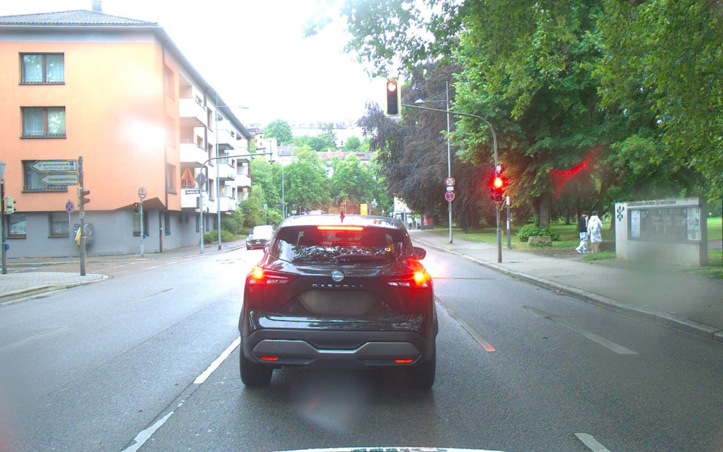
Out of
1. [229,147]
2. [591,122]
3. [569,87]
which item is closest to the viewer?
[569,87]

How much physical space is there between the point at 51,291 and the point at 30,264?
691 inches

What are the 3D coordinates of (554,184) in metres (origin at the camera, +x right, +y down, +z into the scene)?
(10.49, -2.04, 34.07)

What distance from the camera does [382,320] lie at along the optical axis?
5.14 m

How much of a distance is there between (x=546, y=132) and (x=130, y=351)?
28796 mm

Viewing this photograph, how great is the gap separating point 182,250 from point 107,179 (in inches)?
252

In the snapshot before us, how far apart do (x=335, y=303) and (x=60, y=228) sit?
33.2m

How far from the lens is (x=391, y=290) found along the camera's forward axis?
16.8 ft

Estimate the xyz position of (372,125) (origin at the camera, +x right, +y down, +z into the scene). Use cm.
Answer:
(50, -959, 6358)

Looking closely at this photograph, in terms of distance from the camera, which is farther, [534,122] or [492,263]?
[534,122]

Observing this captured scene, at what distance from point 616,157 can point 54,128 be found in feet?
98.1

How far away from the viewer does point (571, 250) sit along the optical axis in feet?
89.7

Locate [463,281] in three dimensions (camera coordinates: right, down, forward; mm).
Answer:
(2636, 1550, 16648)

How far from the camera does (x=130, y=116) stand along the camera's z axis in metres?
33.3

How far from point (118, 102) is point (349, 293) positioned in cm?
3188

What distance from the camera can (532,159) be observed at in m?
35.3

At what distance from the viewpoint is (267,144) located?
35484mm

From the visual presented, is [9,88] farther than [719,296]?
Yes

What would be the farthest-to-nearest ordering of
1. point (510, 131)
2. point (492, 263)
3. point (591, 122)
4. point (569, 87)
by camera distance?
point (591, 122) > point (510, 131) > point (569, 87) > point (492, 263)

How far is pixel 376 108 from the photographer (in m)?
62.9

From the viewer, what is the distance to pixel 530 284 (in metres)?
16.0

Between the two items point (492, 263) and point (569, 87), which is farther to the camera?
point (569, 87)

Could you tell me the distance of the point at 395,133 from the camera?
63.5 meters
